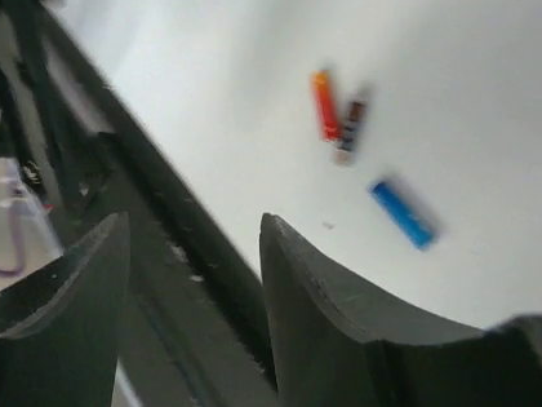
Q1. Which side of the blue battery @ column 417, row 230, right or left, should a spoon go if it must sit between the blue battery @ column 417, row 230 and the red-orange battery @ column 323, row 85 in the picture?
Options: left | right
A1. left

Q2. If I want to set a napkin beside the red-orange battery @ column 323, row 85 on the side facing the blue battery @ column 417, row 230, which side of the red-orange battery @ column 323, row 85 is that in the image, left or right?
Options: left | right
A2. right

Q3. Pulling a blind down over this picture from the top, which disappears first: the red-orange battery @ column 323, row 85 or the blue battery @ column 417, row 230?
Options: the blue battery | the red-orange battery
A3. the red-orange battery

